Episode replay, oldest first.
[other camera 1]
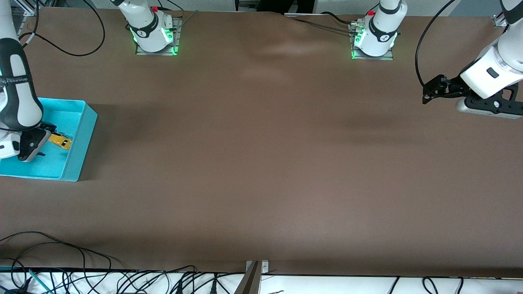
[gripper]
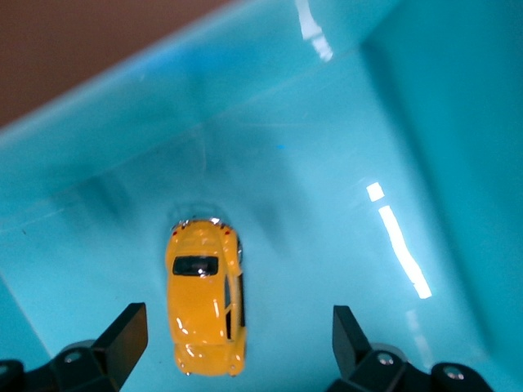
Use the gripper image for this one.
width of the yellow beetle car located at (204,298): 4.8cm
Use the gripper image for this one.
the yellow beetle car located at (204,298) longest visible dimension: 9.9cm
